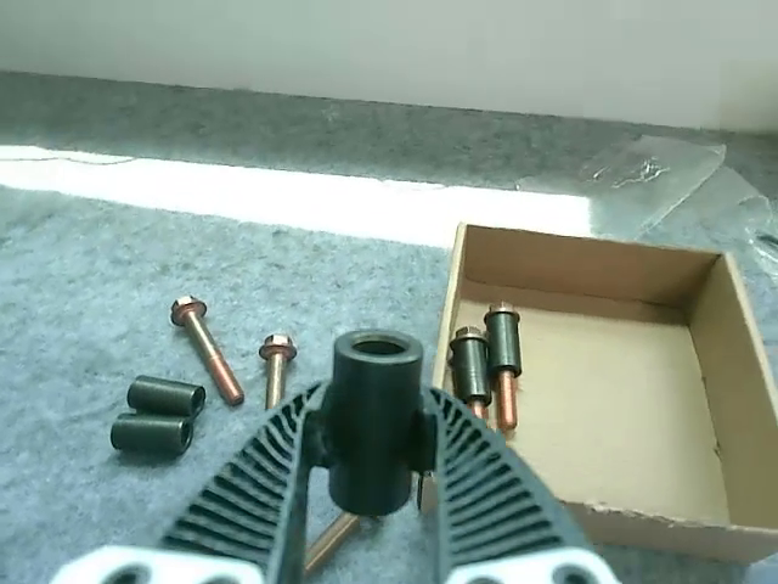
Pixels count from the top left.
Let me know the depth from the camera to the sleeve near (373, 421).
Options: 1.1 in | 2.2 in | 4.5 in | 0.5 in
4.5 in
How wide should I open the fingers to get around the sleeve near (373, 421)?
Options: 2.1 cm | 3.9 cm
2.1 cm
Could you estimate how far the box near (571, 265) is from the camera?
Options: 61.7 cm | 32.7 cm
32.7 cm
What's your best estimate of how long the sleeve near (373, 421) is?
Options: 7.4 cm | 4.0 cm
4.0 cm
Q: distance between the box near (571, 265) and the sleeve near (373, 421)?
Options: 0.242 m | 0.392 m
0.242 m
